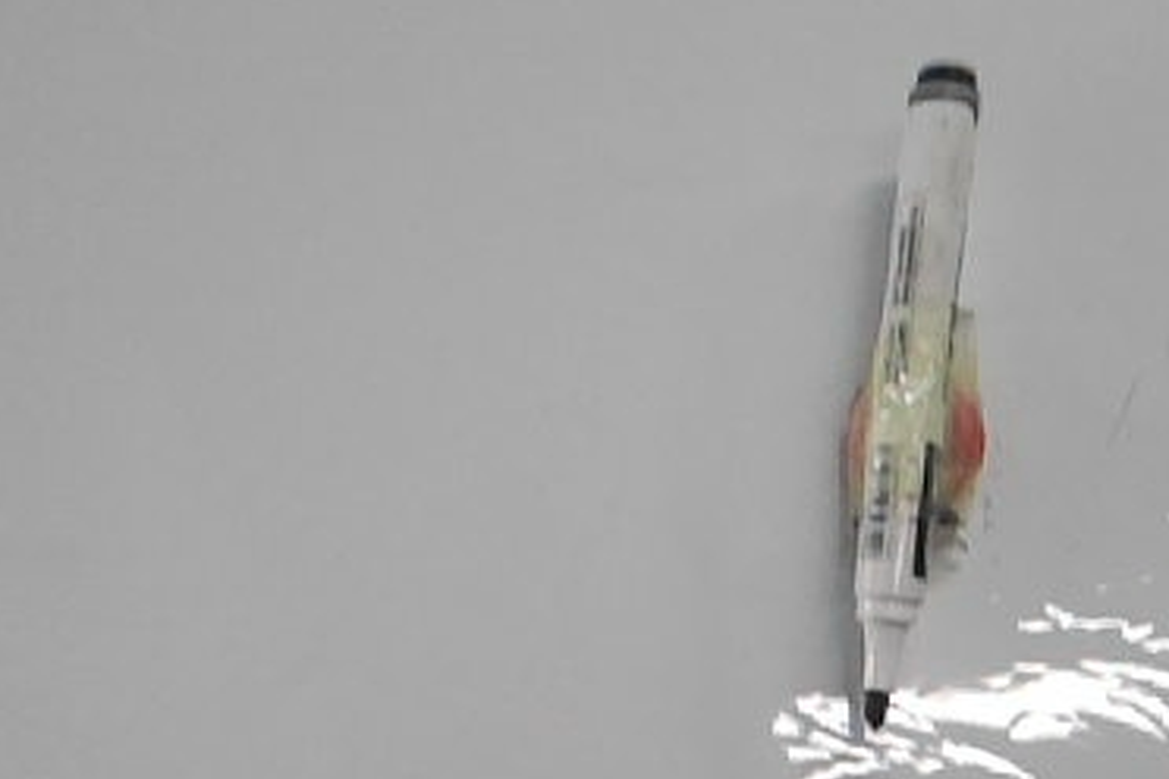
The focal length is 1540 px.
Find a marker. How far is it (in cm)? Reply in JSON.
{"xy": [941, 127], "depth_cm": 32.4}
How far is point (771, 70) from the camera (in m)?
0.354
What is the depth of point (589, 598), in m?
0.336
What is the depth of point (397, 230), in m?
0.351
